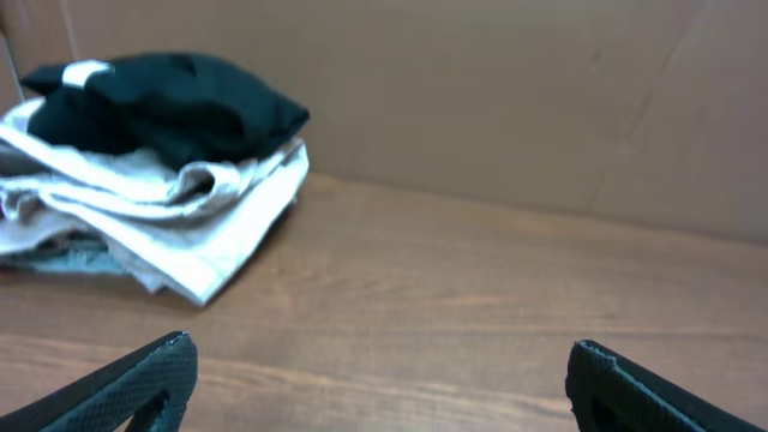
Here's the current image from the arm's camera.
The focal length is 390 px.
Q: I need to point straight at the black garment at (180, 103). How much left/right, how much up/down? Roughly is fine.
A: 17 cm to the left, 1 cm up
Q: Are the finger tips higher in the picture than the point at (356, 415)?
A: yes
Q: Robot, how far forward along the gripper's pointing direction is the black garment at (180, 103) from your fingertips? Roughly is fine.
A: 26 cm
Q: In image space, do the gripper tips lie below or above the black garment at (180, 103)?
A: below
